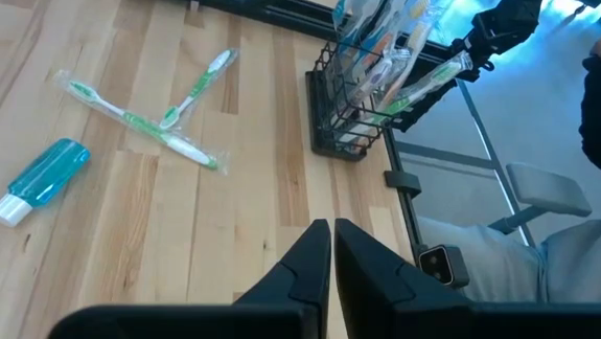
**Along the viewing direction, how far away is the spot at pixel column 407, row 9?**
0.388m.

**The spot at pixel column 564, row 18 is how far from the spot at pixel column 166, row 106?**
5.282m.

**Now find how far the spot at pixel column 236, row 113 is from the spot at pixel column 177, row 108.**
0.075m.

